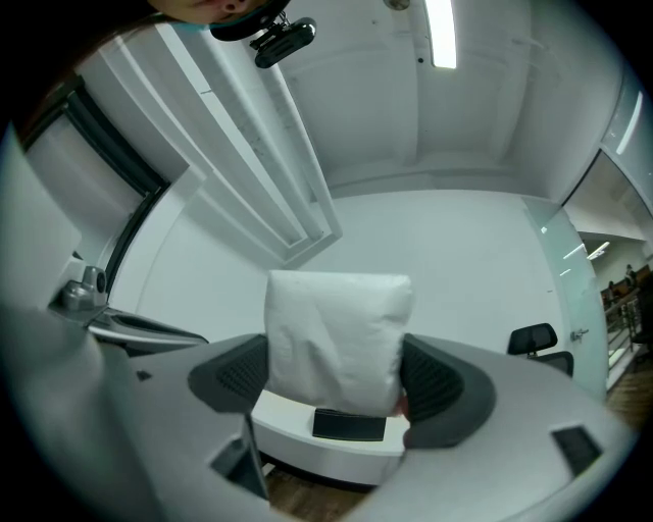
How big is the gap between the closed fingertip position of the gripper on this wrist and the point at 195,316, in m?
0.884

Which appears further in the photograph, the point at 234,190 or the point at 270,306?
the point at 234,190

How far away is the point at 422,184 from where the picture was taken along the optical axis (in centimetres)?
160.9

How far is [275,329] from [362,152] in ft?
8.014

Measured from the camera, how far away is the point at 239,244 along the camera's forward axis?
0.940m

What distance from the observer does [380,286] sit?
7.6 centimetres

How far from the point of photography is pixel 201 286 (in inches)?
26.25

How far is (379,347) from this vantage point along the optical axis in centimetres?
6.4

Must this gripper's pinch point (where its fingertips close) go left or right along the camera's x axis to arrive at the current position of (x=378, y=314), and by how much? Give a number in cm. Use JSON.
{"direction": "right", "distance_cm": 3.0}

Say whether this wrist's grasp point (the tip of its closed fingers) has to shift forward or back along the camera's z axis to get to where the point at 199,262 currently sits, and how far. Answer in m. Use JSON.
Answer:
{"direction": "forward", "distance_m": 0.562}

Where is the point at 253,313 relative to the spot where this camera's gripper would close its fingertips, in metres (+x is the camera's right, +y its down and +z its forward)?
(-0.545, 0.337, 0.890)

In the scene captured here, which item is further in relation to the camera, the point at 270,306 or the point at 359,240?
the point at 359,240

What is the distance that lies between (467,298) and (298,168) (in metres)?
2.172

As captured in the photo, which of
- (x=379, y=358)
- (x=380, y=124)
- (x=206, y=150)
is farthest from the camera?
(x=380, y=124)

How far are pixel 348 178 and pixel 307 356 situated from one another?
223.6 cm

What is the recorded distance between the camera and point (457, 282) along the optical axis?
88.9 cm

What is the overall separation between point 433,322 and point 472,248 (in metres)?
0.688

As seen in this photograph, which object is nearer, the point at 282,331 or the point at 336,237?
the point at 282,331

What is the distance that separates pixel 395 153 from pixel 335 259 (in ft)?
6.067

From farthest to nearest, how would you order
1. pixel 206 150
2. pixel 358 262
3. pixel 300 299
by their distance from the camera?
1. pixel 358 262
2. pixel 206 150
3. pixel 300 299

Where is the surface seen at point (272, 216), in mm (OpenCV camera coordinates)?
(-487, -359, 1224)

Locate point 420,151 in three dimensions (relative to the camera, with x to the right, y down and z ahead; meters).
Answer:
(1.340, -1.607, 1.815)

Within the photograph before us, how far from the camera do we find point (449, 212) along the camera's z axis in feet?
3.791

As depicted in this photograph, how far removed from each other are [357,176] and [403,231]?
1.186m

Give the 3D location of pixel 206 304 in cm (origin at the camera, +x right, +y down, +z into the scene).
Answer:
(-67.3, 24.6, 68.2)

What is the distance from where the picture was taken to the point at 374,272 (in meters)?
1.110

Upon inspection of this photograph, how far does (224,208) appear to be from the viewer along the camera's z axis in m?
0.832
